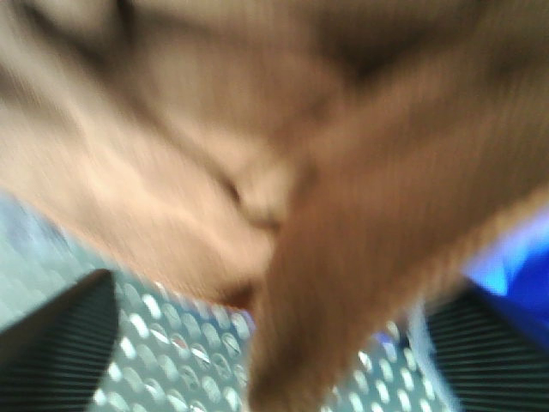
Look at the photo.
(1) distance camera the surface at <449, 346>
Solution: 10.9 cm.
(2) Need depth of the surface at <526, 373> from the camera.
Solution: 7.9 cm.
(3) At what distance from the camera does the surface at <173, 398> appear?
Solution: 18.6 cm.
